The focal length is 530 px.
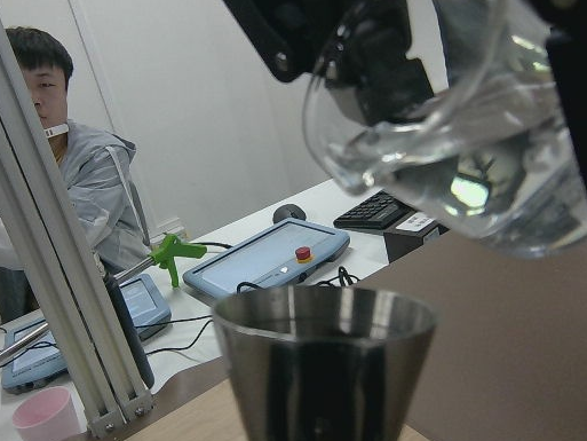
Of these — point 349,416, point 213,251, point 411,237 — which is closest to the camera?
point 349,416

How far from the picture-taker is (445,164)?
12.2cm

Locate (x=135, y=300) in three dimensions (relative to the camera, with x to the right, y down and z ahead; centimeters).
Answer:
(-31.1, 15.8, 103.7)

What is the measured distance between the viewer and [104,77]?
92.35 inches

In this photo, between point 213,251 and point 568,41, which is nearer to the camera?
point 568,41

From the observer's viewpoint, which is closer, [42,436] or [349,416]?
[349,416]

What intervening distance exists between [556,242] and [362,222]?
1.022m

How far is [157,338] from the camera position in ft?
3.069

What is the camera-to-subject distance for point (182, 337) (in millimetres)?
915

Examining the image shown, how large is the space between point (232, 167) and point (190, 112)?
36.3 cm

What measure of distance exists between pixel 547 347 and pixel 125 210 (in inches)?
39.37

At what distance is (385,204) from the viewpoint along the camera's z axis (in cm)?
119.9

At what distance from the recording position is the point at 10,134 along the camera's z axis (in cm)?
45.9

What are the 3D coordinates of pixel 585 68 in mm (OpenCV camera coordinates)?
(49, -26, 91)

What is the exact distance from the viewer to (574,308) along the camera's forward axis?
1.914 feet

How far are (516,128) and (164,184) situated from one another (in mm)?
2570

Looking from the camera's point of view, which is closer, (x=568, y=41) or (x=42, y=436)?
(x=568, y=41)

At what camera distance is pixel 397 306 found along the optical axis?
18.6cm

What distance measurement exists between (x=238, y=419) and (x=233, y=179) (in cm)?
232.5

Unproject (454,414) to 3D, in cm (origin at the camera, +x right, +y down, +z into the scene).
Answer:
(14.4, 17.3, 48.5)

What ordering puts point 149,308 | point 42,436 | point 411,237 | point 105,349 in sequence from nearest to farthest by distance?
point 105,349 < point 42,436 < point 411,237 < point 149,308

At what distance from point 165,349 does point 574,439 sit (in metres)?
0.635

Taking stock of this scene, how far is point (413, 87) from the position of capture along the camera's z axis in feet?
0.379
